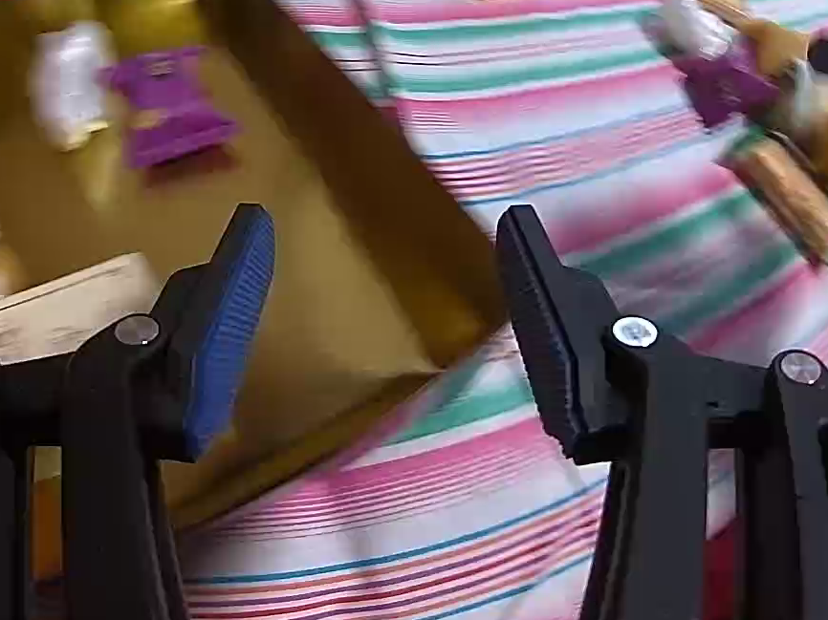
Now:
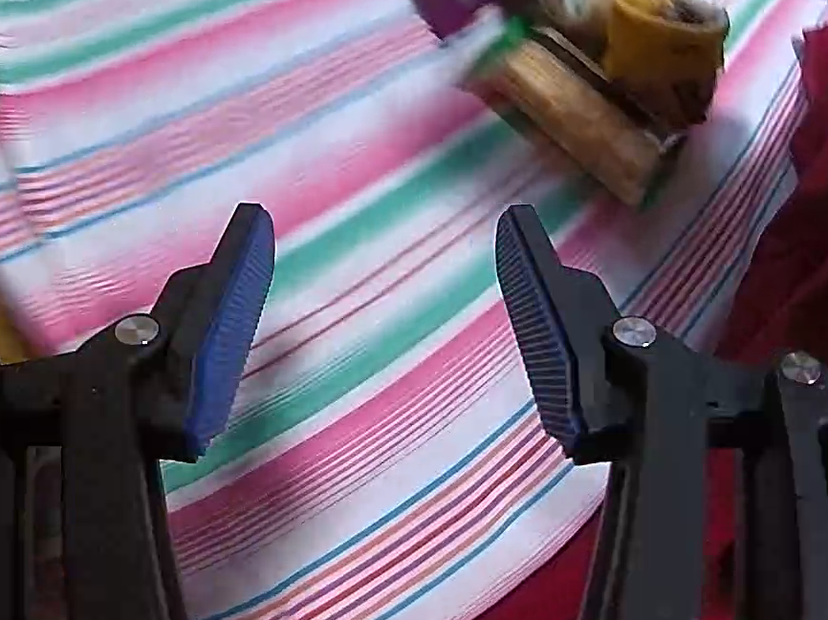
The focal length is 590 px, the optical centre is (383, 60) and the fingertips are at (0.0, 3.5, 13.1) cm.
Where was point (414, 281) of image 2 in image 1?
[683, 290]
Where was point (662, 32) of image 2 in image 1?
out of view
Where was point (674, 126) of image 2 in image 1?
out of view
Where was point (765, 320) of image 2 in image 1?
out of view
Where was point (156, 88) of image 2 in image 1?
[517, 120]
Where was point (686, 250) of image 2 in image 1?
out of view
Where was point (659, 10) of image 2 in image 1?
out of view
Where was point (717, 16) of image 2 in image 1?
out of view
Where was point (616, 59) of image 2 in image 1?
[825, 159]
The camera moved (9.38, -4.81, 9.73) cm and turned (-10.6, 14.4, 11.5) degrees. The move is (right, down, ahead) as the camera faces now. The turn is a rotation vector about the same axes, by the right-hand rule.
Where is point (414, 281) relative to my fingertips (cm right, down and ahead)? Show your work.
Same point in image 1: (683, 290)
Lens distortion: too large to triangulate
Depth ≈ 21.5 cm
Right of the camera ≈ 1.2 cm
Down from the camera ≈ 8.5 cm
Offset = (right, down, depth) − fingertips = (1.2, 8.5, 21.5) − (0.0, 3.5, 13.1) = (1.2, 5.0, 8.4) cm
Between the fingers? no
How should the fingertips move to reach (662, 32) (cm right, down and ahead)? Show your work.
Same point in image 1: out of view, so can't triangulate
Depth ≈ 24.7 cm
Right of the camera ≈ 12.7 cm
Down from the camera ≈ -1.3 cm
Offset = (right, down, depth) − fingertips = (12.7, -1.3, 24.7) − (0.0, 3.5, 13.1) = (12.7, -4.8, 11.6) cm
Between the fingers? no
